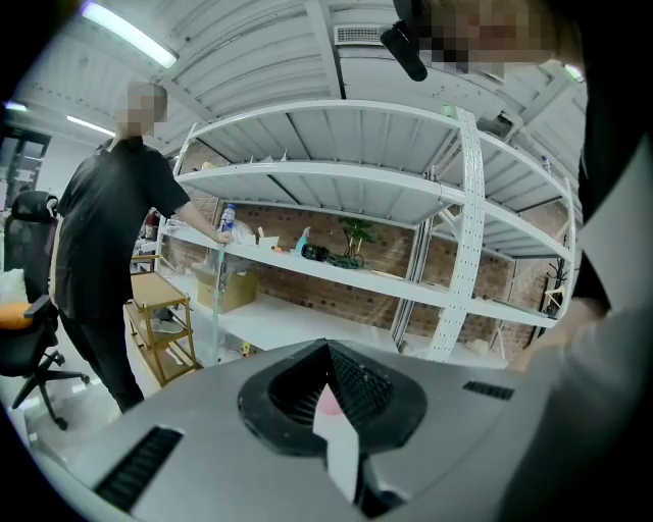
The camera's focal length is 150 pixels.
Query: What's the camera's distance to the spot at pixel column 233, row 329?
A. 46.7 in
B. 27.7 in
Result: B
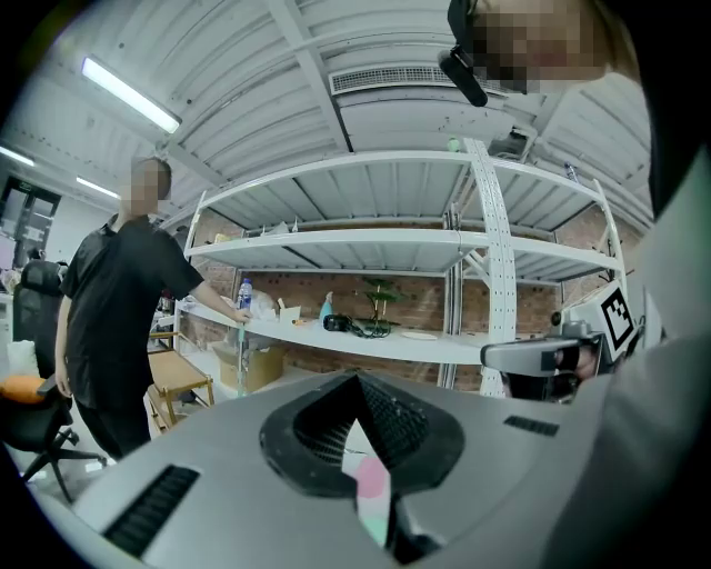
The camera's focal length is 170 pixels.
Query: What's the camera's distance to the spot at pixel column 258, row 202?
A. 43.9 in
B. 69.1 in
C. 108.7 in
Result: A
